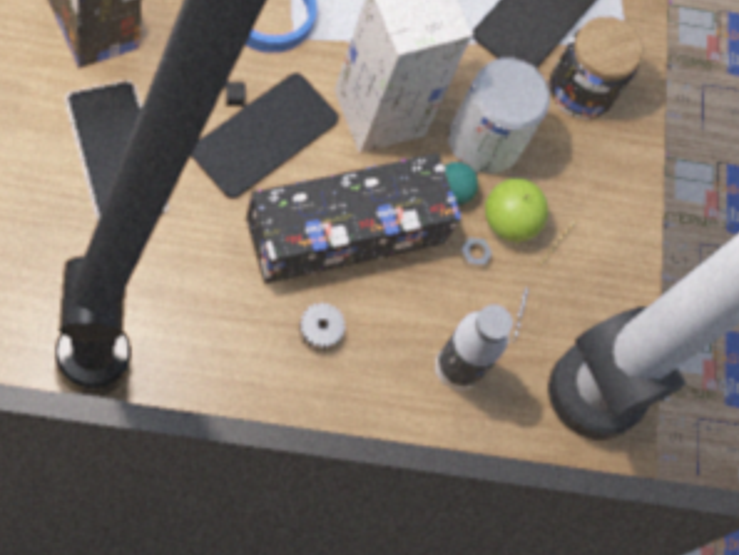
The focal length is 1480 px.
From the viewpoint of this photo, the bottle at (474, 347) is 1.29 m away.
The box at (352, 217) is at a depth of 1.36 m.
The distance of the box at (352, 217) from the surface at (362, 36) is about 0.17 m.
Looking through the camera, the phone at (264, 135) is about 1.43 m away.
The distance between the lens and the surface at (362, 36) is 1.35 m.
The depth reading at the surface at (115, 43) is 1.42 m.
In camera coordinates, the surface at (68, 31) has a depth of 1.41 m.
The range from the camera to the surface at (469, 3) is 1.54 m.
